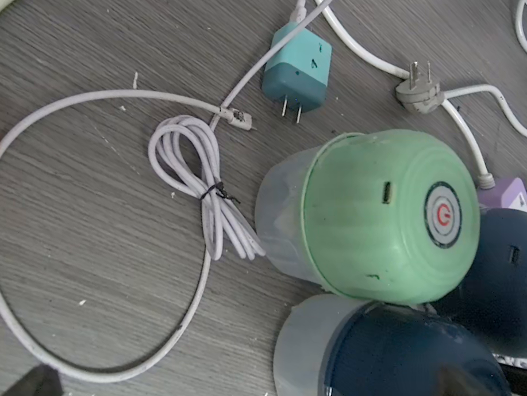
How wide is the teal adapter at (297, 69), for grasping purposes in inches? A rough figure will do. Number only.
2
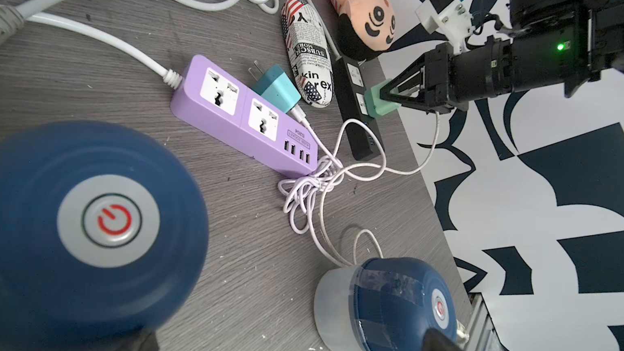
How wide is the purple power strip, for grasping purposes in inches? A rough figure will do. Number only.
2
